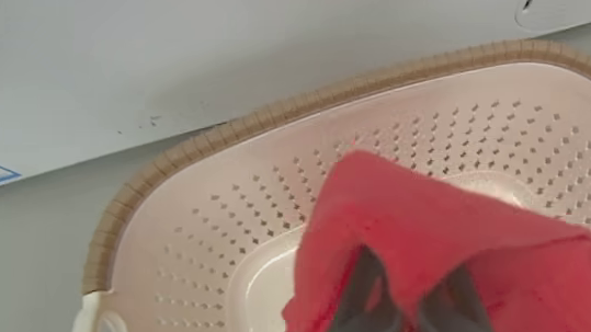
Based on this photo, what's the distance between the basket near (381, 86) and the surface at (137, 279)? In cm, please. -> 15.5
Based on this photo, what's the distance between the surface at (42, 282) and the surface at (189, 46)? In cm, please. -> 24.1
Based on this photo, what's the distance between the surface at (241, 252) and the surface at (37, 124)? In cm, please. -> 14.9
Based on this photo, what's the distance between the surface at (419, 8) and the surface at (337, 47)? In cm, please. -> 5.9
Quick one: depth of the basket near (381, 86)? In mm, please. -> 287
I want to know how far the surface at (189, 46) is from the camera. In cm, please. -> 32.9
